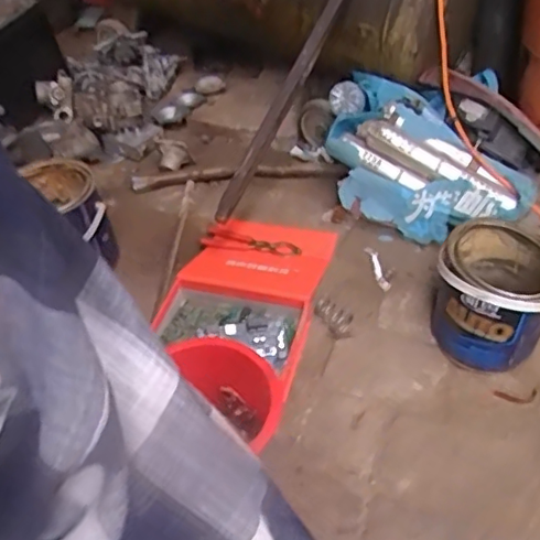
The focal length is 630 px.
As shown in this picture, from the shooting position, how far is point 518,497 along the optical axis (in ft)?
2.343

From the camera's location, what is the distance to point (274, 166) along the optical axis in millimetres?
1221

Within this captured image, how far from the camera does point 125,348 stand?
0.304m

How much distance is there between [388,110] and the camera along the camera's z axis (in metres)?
1.094

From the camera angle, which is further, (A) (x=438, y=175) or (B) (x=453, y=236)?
(A) (x=438, y=175)

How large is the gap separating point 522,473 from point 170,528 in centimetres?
56.1

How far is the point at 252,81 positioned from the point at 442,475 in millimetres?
1016

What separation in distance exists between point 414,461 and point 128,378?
56.7 centimetres

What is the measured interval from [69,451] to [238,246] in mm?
825

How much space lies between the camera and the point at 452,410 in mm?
817

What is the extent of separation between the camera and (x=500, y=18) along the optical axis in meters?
1.208

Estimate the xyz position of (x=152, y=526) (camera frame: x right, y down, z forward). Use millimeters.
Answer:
(-57, 127, 318)

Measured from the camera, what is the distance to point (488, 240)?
89.7cm

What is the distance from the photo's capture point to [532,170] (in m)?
1.097

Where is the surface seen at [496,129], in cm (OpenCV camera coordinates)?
(37.4, -23.0, 101.0)

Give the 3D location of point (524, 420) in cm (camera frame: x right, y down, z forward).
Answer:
(33.0, 19.6, 78.5)

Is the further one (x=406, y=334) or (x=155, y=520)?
(x=406, y=334)

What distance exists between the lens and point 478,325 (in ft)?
2.620

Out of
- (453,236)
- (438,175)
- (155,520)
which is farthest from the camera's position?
(438,175)

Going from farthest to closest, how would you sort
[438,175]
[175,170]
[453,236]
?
[175,170], [438,175], [453,236]

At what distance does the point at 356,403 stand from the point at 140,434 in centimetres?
58.4

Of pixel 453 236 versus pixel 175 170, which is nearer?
pixel 453 236

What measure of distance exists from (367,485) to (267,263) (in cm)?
40.8
